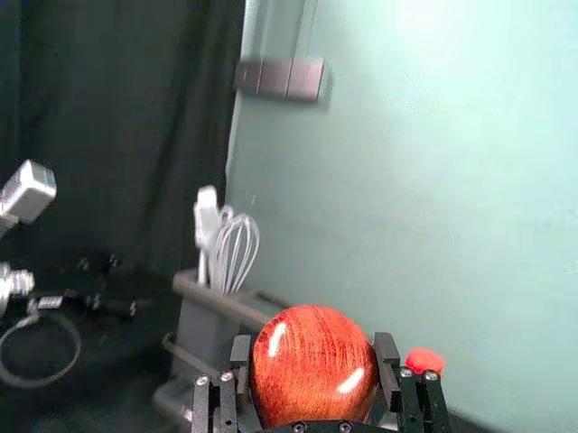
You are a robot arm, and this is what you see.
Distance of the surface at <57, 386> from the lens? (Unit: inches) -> Maybe 16.2in.
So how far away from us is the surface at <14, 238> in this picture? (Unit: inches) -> Somewhere near 29.4in.
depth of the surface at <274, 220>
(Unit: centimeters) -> Approximately 98.4cm.
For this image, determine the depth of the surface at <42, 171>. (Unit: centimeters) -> Somewhere near 34.1cm.
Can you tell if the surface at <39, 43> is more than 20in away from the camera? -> Yep.
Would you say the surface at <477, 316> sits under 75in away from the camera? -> Yep.
